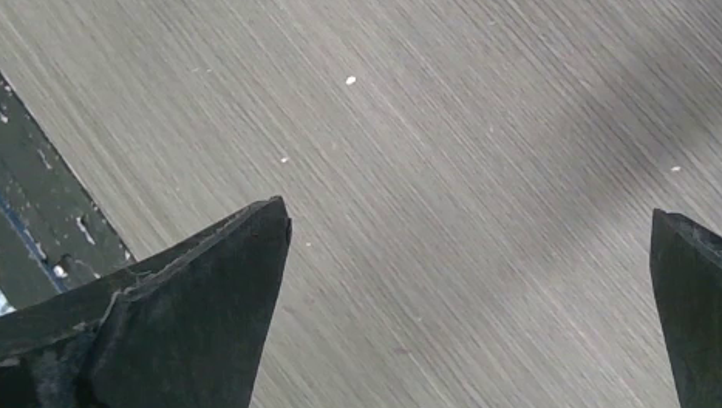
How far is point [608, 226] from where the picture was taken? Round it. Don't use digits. thirty-one centimetres
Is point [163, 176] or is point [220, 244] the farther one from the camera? point [163, 176]
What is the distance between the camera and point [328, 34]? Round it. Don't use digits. thirty-six centimetres
